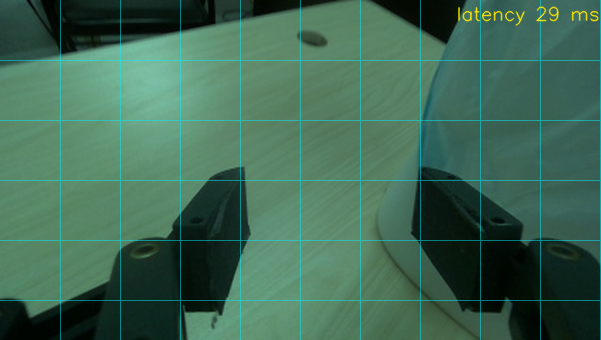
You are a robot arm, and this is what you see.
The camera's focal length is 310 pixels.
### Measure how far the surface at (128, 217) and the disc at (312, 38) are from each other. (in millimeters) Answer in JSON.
{"answer_mm": 381}

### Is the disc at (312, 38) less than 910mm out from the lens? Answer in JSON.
{"answer": true}

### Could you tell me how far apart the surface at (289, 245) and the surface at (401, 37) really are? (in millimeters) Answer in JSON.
{"answer_mm": 483}

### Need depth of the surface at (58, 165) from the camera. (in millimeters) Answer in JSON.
{"answer_mm": 246}

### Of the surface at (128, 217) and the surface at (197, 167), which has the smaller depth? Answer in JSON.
{"answer": "surface at (128, 217)"}

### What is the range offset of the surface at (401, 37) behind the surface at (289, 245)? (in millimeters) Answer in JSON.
{"answer_mm": 319}

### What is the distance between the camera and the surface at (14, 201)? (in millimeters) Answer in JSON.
{"answer_mm": 220}

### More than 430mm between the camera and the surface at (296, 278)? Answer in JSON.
{"answer": false}

